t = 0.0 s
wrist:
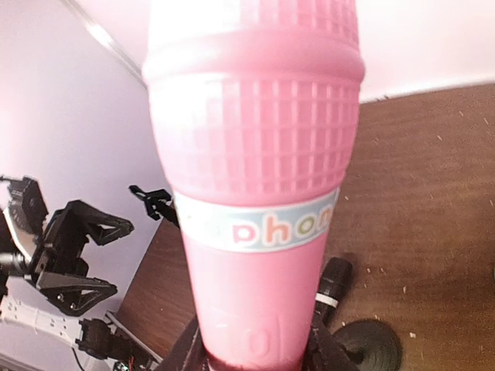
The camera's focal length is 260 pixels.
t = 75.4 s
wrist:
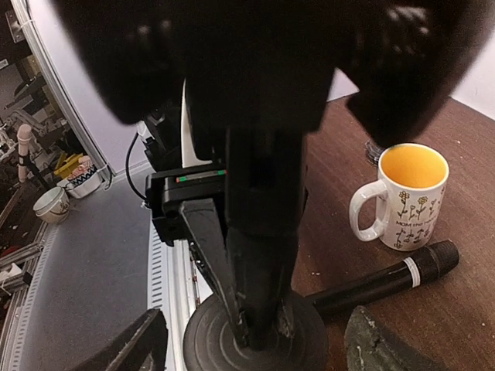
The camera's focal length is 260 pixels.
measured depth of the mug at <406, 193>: 25 centimetres
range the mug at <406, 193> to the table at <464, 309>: 17 centimetres
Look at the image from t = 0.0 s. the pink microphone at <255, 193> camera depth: 4 centimetres
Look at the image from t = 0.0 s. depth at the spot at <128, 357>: 49 centimetres
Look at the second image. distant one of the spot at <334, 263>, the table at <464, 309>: the spot at <334, 263>
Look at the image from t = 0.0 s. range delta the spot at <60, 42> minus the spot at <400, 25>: 17 centimetres
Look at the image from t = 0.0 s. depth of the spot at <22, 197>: 17 centimetres
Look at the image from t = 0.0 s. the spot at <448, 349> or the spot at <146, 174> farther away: the spot at <146, 174>
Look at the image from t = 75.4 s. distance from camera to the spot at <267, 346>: 15 centimetres
